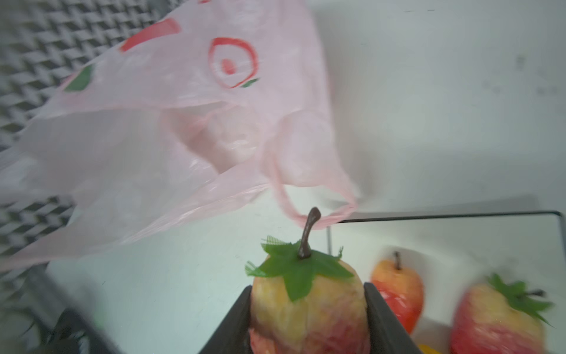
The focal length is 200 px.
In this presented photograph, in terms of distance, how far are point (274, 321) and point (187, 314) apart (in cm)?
31.5

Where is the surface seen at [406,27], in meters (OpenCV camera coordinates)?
(0.170, -0.218, 0.302)

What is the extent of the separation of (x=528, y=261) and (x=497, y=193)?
6.5cm

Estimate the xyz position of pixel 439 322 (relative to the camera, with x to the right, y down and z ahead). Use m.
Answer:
(0.144, 0.133, 0.197)

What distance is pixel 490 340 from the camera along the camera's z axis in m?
0.149

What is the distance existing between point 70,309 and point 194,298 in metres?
0.303

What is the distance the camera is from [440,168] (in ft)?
0.773

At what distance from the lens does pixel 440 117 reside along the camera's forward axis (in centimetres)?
25.2

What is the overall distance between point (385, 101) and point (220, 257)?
32.5 cm

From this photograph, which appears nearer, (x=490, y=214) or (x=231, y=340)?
(x=231, y=340)

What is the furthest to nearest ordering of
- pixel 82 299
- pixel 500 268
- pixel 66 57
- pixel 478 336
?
1. pixel 66 57
2. pixel 82 299
3. pixel 500 268
4. pixel 478 336

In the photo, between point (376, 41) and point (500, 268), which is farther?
point (376, 41)

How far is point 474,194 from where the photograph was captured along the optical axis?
0.217 m

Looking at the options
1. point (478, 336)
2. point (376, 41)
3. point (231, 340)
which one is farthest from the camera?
point (376, 41)

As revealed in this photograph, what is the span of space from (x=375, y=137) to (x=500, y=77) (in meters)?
0.158

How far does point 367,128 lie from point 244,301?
0.856 ft

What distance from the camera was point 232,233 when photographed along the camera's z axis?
30.6 centimetres

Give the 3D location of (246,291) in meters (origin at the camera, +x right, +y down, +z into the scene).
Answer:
(-0.020, 0.044, 0.082)

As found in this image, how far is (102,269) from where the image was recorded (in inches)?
15.15

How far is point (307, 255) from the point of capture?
0.280ft

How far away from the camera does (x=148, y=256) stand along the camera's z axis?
353 mm

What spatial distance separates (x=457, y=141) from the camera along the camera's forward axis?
23.8 cm

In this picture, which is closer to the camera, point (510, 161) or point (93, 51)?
point (510, 161)
